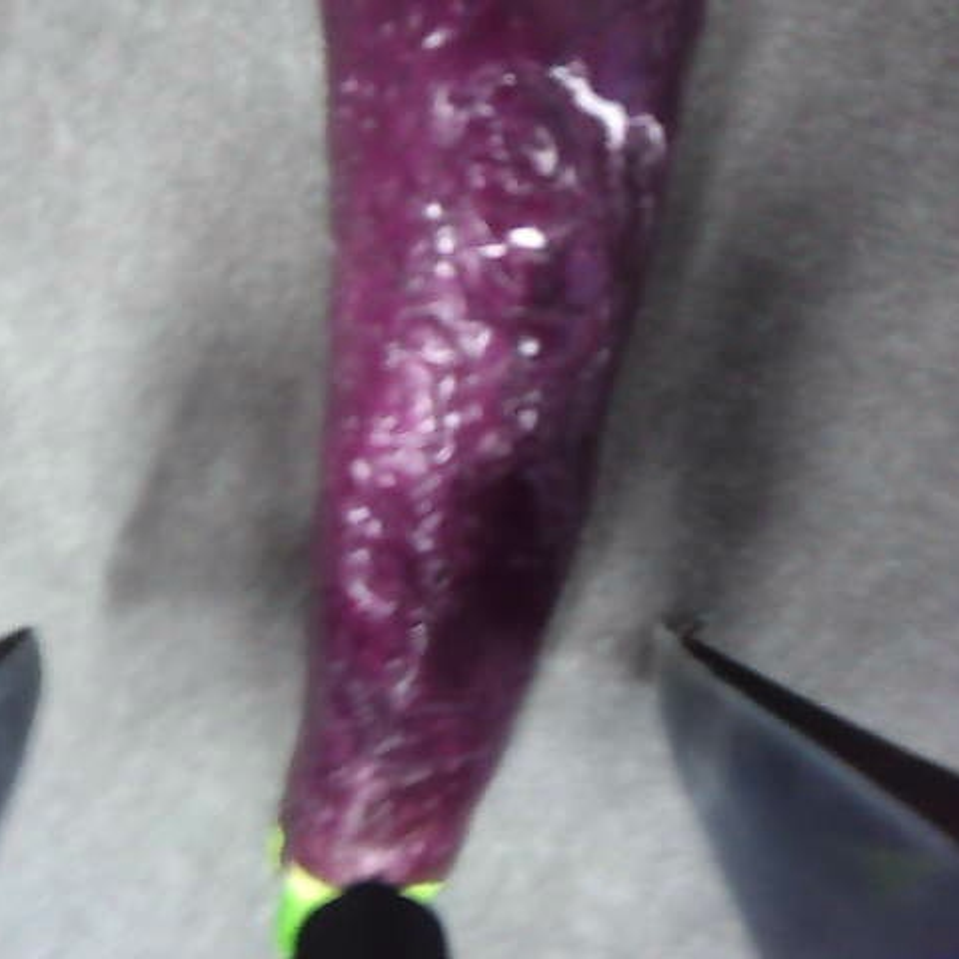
Can you tell me how I should move the hand, sideways, vertically and forward or back, to get to the eggplant seen at column 504, row 128? Use cm. Round it. Just the number. Positive means right and up and forward. (1, 7, -2)
